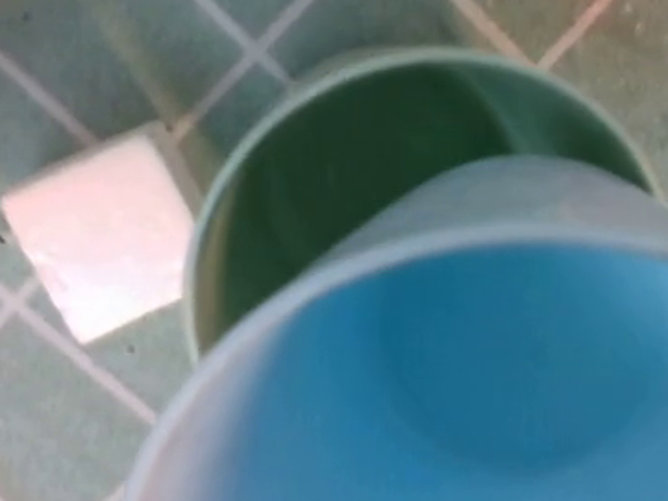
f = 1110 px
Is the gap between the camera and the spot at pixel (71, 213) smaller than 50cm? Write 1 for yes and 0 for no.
1
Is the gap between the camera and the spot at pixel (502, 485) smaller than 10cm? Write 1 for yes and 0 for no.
0
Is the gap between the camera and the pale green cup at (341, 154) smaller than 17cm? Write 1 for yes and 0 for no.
0
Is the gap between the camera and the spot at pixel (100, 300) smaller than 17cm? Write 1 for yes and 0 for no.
0
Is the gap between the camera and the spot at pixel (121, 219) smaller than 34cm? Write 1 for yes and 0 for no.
1
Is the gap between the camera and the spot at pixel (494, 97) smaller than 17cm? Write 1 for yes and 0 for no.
0
